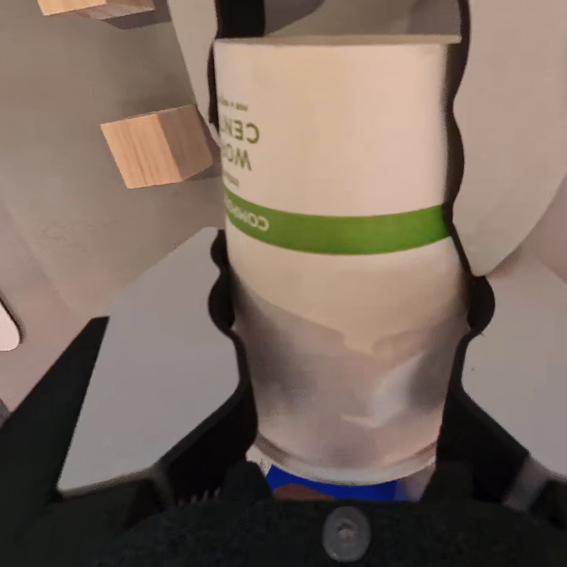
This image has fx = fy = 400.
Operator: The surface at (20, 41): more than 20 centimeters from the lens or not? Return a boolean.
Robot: True
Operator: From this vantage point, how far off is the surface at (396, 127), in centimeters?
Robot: 7.1 centimeters
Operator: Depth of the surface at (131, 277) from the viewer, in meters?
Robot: 0.352 meters
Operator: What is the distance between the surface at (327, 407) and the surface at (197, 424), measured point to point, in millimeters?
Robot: 43 millimeters
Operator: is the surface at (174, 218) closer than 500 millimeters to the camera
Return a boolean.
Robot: True
